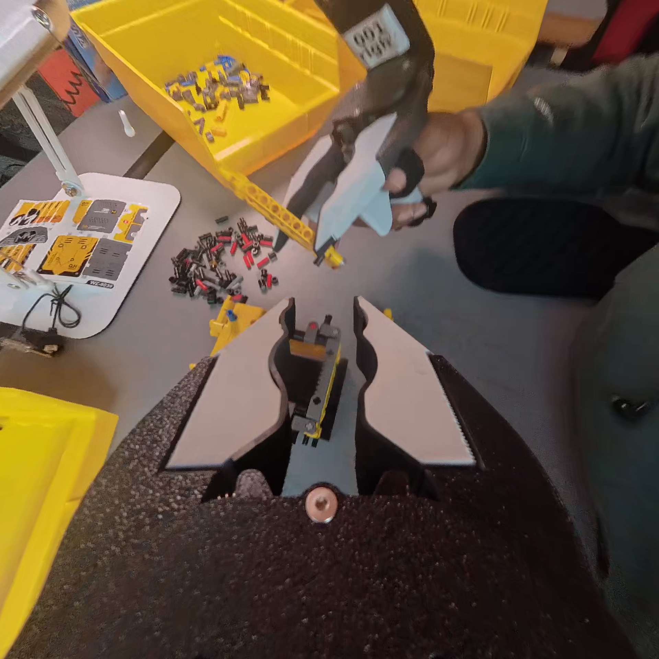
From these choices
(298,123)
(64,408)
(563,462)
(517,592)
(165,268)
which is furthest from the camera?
(298,123)

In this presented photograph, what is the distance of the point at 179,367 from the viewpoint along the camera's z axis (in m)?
0.28

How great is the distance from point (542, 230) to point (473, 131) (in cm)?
14.8

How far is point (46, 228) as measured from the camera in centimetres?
33.9

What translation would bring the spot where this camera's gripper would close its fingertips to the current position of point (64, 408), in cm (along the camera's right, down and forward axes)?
(-19.1, 7.1, 4.6)

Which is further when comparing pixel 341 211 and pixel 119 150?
pixel 119 150

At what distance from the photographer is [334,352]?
0.604 ft

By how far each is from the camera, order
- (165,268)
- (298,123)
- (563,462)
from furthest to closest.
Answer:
(298,123) > (165,268) > (563,462)

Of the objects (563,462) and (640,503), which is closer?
(640,503)

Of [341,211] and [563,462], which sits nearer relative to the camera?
[341,211]

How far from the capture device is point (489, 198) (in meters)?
0.33

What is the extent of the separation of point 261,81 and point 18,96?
0.33 m

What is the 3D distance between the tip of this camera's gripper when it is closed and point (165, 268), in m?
0.27

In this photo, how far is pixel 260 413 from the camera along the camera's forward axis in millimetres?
75

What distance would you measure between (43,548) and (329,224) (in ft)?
0.92

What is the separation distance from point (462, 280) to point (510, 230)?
0.08 meters

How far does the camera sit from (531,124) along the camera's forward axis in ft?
0.83

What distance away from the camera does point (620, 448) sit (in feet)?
0.67

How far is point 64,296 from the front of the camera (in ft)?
0.99

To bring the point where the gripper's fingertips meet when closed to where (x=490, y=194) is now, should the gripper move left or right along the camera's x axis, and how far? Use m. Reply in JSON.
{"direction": "right", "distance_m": 0.209}

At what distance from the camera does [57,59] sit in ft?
4.32

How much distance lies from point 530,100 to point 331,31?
0.805 ft

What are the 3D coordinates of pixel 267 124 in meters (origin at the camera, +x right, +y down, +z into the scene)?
(-0.094, -0.310, 0.419)

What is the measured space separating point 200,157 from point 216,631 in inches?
17.19

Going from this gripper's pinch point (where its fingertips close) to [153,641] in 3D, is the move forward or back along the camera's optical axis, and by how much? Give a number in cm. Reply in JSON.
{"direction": "back", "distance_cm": 11.5}

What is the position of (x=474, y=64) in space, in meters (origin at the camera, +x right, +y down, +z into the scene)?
(0.158, -0.289, 0.301)

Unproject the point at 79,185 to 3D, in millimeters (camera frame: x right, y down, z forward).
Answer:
(-311, -179, 345)
